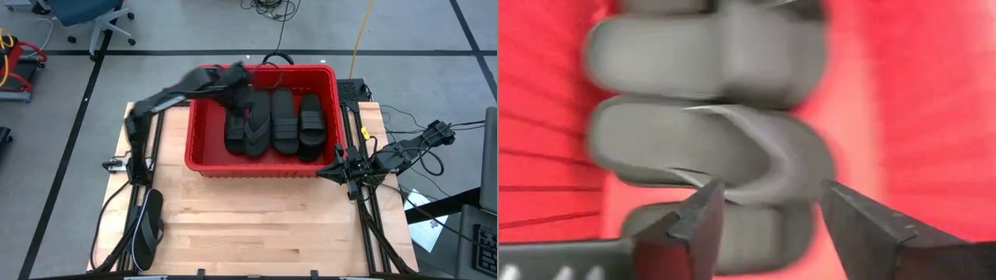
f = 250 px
[request] Find: distance between gripper tips and the black thong-strapped flip-flop at [709, 144]. Answer in a sentence.
[reply] From the end effector fingertips to the black thong-strapped flip-flop at [709, 144] it is 7.1 in.
